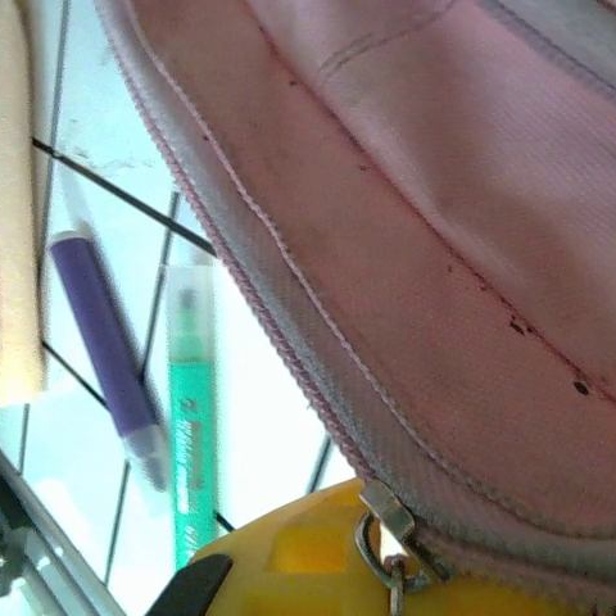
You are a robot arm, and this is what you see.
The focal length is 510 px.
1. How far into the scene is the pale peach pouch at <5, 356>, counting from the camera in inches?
About 10.0 in.
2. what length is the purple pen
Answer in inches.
About 4.9 in.
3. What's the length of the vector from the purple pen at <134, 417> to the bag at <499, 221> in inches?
About 6.8 in.
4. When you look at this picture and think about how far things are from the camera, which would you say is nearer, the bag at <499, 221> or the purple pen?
The bag.
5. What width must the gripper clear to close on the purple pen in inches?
About 0.6 in.
